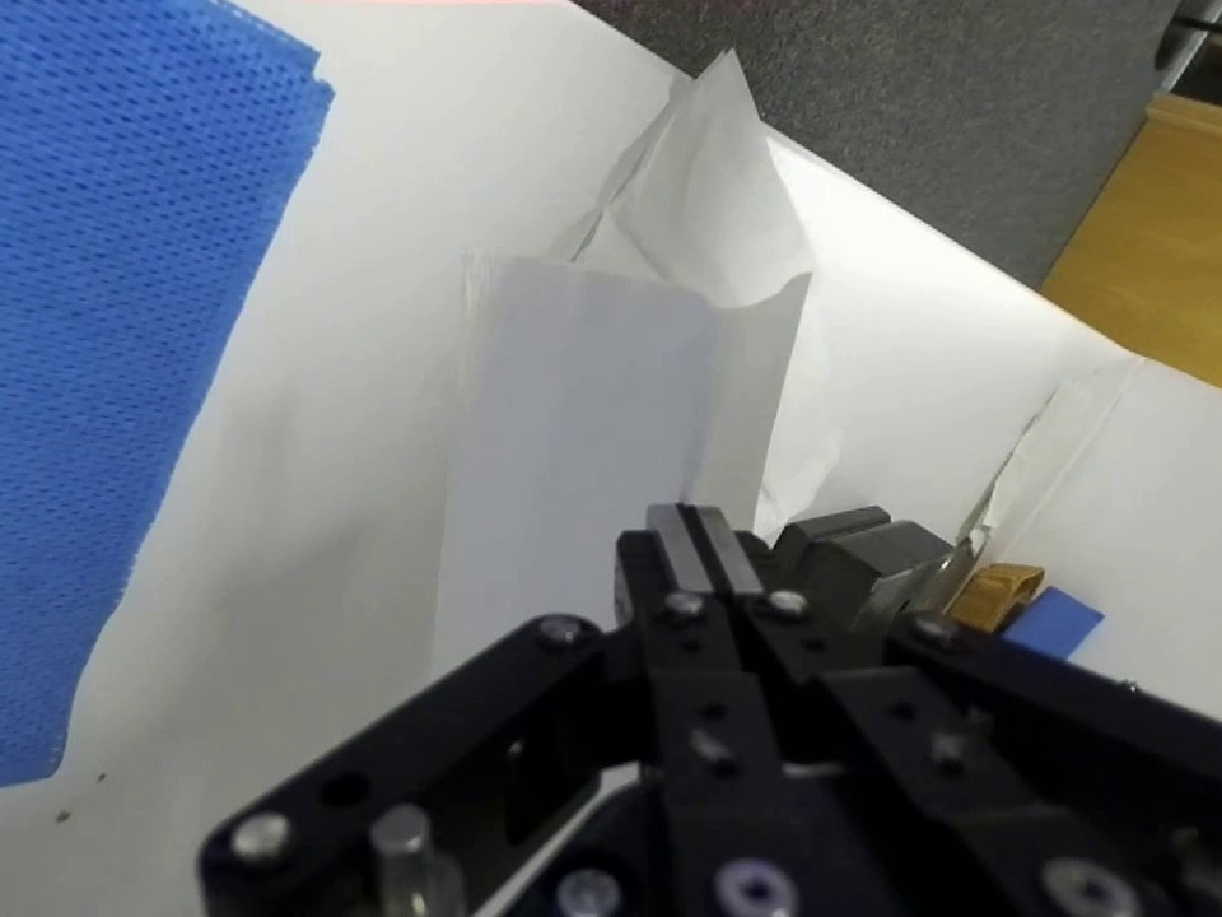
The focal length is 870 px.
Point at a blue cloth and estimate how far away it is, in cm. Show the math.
Position in the image: (1049, 628)
Opposite edges: (1028, 605), (1076, 647)
Span in the image = √((1076 − 1028)² + (647 − 605)²) = 64 px
True span ≈ 9.2 cm
Depth = focal length × true span / span in the image = 870 × 9.2 / 64 = 125.1 cm
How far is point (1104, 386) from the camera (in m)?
1.164
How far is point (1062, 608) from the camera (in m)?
1.302
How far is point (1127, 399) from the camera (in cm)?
127.5
